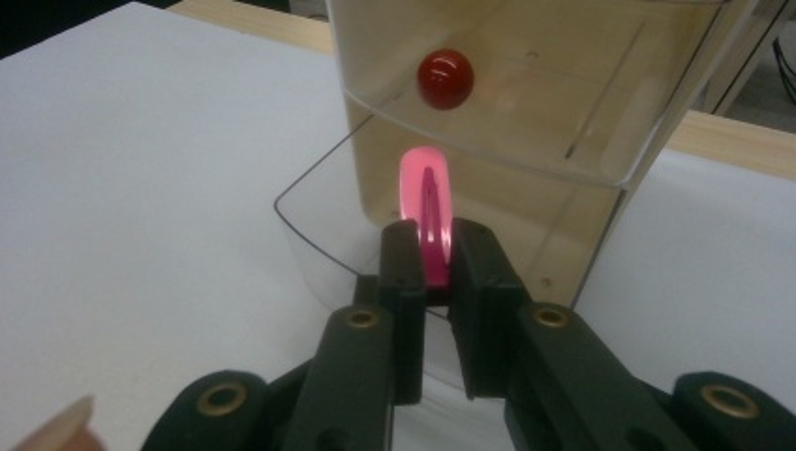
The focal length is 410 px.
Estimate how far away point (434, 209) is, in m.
0.115
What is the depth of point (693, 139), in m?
0.334
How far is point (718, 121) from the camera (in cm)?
34.9
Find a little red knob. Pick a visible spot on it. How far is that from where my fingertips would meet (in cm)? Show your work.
Where the fingertips would meet: pixel (429, 249), depth ≈ 11.2 cm
Little red knob: pixel (445, 77), depth ≈ 11.7 cm
Ahead = object depth - fingertip depth = 11.7 - 11.2 = 0.5 cm
Right of the fingertips ≈ 0.5 cm
Down from the fingertips ≈ -4.9 cm
Total distance = sqrt(ahead^2 + right^2 + down^2) = sqrt(0.5^2 + 0.5^2 + (-4.9)^2) = 5.0 cm
